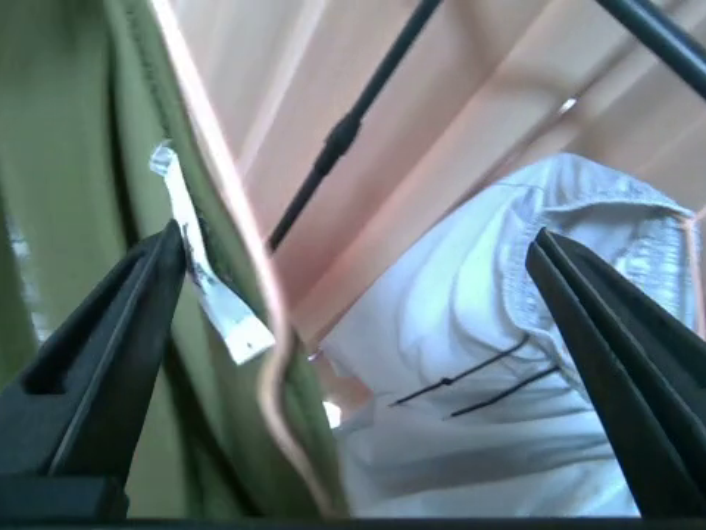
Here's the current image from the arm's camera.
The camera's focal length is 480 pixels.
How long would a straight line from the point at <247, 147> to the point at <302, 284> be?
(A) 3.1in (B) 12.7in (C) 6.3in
B
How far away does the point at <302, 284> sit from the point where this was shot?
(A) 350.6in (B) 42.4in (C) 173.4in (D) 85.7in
B
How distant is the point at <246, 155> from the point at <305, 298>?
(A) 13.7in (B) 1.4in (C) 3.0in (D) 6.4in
A
